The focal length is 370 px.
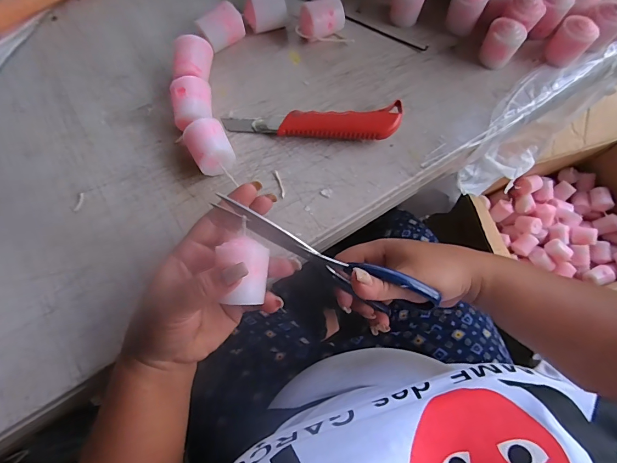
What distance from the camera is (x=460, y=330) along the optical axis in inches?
16.45

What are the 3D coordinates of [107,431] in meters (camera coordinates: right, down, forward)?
(-0.141, 0.140, 0.259)

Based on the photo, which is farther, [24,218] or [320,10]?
[320,10]

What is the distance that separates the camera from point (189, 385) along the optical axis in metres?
0.295

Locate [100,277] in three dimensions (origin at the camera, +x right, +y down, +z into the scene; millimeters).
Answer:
(-179, 39, 317)

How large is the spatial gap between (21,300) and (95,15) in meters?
0.330

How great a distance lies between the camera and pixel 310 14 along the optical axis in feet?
1.281

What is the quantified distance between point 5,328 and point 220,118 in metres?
0.263

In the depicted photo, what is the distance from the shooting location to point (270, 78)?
1.314ft

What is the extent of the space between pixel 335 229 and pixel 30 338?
10.71 inches

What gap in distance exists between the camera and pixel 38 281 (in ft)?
1.032

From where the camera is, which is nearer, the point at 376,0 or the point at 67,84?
the point at 67,84

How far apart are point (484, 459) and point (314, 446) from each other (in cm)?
8.4

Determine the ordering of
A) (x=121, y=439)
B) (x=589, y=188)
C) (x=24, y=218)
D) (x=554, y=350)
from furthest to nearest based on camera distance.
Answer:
(x=589, y=188) → (x=24, y=218) → (x=554, y=350) → (x=121, y=439)

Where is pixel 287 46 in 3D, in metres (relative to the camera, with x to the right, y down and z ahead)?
(-0.024, -0.211, 0.419)

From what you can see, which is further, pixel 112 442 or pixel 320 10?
pixel 320 10

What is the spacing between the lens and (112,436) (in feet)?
0.842

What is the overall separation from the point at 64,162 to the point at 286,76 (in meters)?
0.239

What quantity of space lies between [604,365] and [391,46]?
0.366 meters

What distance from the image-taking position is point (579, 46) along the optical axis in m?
0.396

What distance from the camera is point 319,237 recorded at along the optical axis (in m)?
0.344

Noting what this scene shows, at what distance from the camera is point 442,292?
0.916 feet

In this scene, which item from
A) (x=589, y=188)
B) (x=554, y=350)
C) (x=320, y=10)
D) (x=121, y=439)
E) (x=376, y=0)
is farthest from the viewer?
(x=589, y=188)
